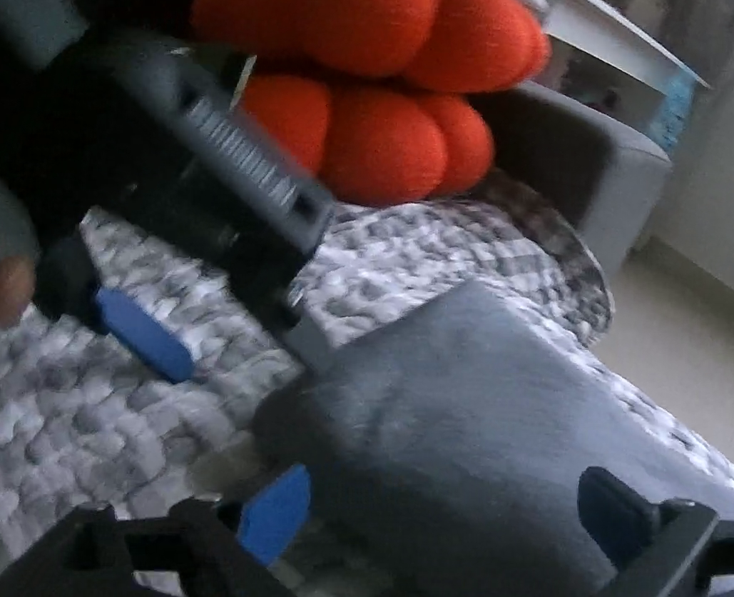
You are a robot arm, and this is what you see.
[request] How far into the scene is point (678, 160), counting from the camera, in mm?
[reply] 1632
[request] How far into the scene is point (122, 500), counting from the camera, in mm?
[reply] 168
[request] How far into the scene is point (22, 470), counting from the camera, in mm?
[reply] 165
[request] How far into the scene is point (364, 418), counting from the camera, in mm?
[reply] 185
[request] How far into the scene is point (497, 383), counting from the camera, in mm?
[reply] 211
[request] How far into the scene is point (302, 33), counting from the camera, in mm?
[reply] 406
